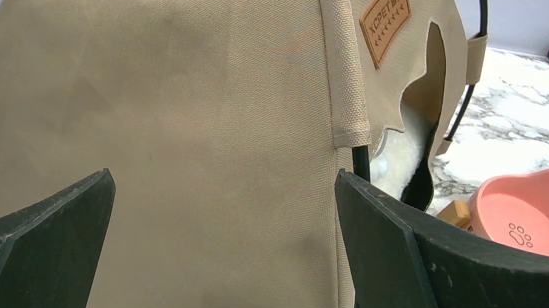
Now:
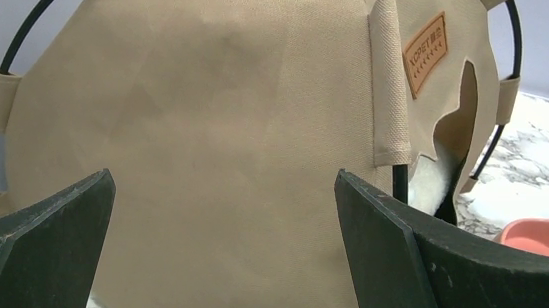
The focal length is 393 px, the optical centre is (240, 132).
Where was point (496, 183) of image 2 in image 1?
[470, 142]
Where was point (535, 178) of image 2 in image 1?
[508, 133]
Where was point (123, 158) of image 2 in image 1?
[76, 157]
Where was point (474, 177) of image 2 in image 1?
[448, 138]
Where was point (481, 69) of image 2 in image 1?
[447, 30]
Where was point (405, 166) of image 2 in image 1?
[365, 147]
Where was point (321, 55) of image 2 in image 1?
[270, 30]
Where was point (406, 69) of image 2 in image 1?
[366, 37]
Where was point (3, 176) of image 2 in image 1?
out of view
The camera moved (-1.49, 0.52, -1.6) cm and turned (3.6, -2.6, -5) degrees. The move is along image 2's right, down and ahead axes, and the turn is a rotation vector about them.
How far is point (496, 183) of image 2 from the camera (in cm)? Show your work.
In image 1: (470, 142)
Lens distortion: small
With the camera's turn undone = (470, 142) rotated by (-3.6, 2.6, 5) degrees = (493, 189)
Parallax in y = 189 - 183 = 6 px, too small to triangulate
Depth by eye ~ 54.9 cm
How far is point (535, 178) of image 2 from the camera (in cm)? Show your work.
In image 1: (508, 133)
Lens distortion: small
With the camera's turn undone = (508, 133) rotated by (-3.6, 2.6, 5) degrees = (534, 183)
Parallax in y = 183 - 178 = 5 px, too small to triangulate
Depth by eye ~ 56.6 cm
